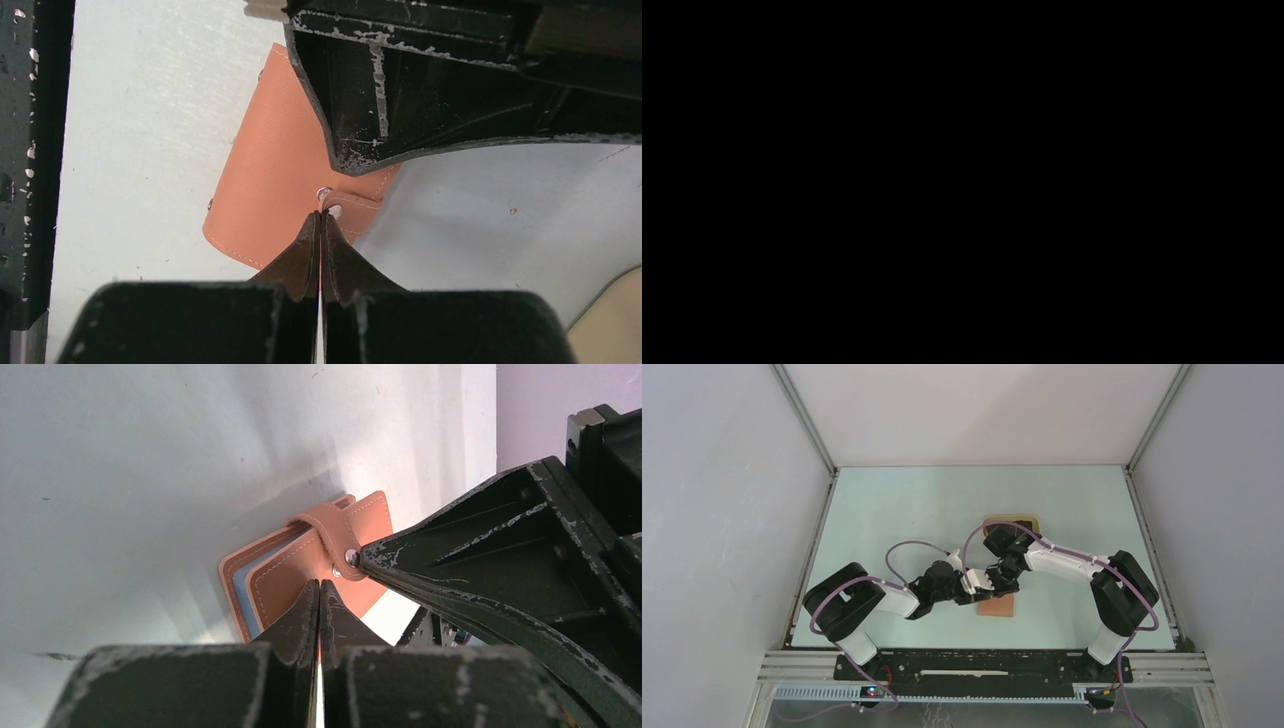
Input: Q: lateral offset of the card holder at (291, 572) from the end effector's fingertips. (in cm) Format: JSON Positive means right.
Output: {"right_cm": -1.2}
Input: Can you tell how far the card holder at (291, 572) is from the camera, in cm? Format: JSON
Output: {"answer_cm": 14.0}
